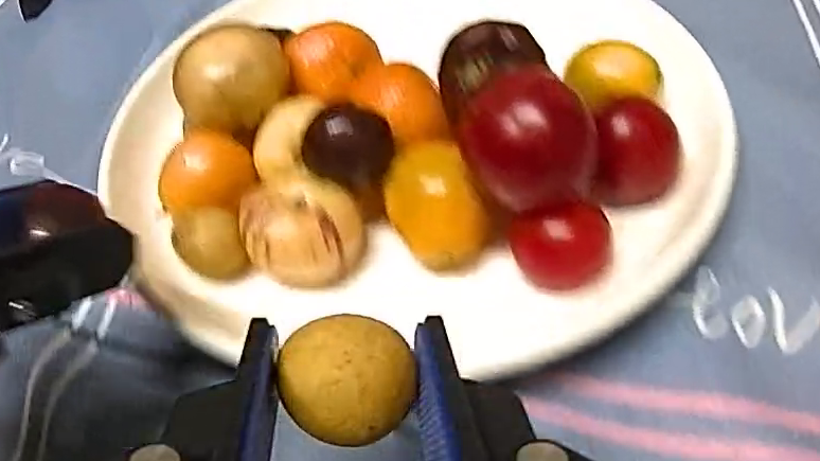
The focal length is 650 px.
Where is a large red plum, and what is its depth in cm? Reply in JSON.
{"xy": [527, 139], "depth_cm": 18.1}
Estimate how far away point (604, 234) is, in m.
0.19
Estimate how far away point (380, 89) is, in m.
0.24
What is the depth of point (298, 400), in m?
0.11
